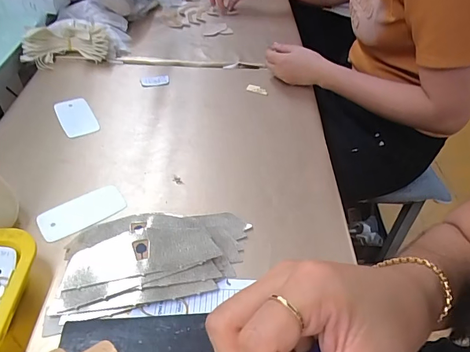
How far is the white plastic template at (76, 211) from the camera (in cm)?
48.2
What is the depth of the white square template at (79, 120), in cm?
62.0
